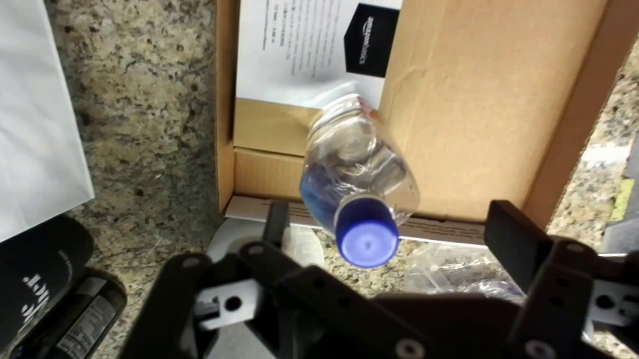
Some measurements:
### Say which is nearer to the lens: the white-topped packet at x=304, y=54 or the blue cap at x=367, y=244.
A. the blue cap B. the white-topped packet
A.

### What's the distance to the surface at x=10, y=137 from the camera position?
A. 94.6 centimetres B. 60.5 centimetres C. 24.8 centimetres D. 38.7 centimetres
C.

### From the camera, how far is the surface at x=327, y=332?
A. 2.1 centimetres B. 8.0 centimetres C. 4.1 centimetres
B.

### The surface at x=4, y=236 or the surface at x=344, y=63: which one is nearer the camera?
A. the surface at x=344, y=63 B. the surface at x=4, y=236
B.

### From this vantage point, how far off is the surface at x=125, y=297?
A. 14.0 centimetres B. 30.4 centimetres C. 44.8 centimetres D. 20.6 centimetres
C.

### how far apart the blue cap at x=367, y=244 and the shallow cardboard tray at x=576, y=123
A. 13.8 centimetres B. 27.9 centimetres
B.

